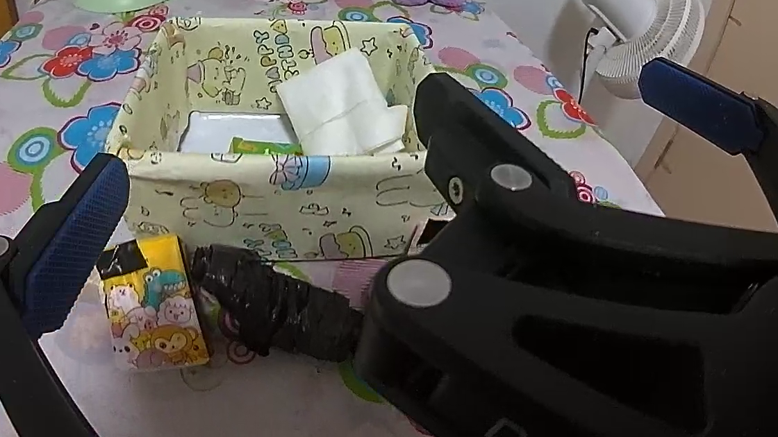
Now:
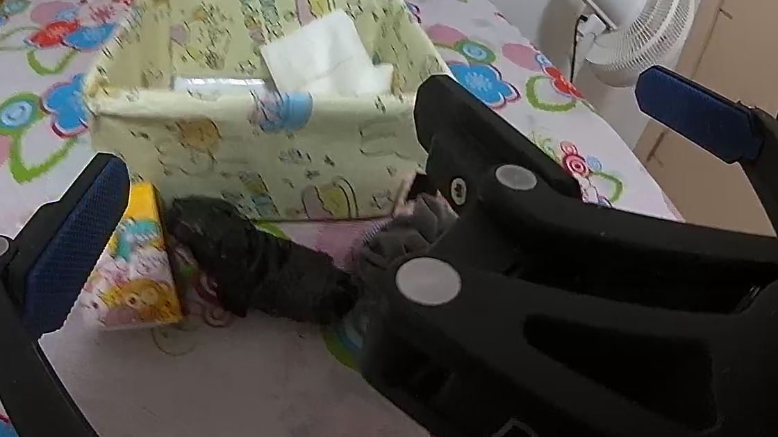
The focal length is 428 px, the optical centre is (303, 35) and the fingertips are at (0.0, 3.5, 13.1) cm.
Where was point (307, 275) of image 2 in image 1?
[325, 319]
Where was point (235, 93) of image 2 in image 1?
[254, 151]
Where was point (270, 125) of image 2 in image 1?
[290, 185]
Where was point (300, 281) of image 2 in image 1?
[319, 325]
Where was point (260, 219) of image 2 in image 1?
[278, 260]
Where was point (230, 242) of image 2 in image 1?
[254, 292]
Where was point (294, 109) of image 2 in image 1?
[313, 170]
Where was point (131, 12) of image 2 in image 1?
[146, 51]
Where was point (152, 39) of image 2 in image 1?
[169, 81]
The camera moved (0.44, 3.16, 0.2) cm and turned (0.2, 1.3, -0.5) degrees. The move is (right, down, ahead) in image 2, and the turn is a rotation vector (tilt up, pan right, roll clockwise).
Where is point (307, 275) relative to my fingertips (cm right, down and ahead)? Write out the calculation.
In image 1: (325, 319)
Lens distortion: too large to triangulate
Estimated depth ≈ 18.6 cm
Right of the camera ≈ 0.2 cm
Down from the camera ≈ 11.8 cm
From the fingertips = (right, down, depth) - fingertips = (0.2, 11.8, 18.6) - (0.0, 3.5, 13.1) = (0.2, 8.3, 5.5) cm
Would closing now pinch that exact spot? no
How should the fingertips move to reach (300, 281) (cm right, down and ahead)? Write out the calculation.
In image 1: (319, 325)
Lens distortion: too large to triangulate
Estimated depth ≈ 18.3 cm
Right of the camera ≈ -0.1 cm
Down from the camera ≈ 11.9 cm
From the fingertips = (right, down, depth) - fingertips = (-0.1, 11.9, 18.3) - (0.0, 3.5, 13.1) = (-0.1, 8.4, 5.2) cm
Would closing now pinch that exact spot? no
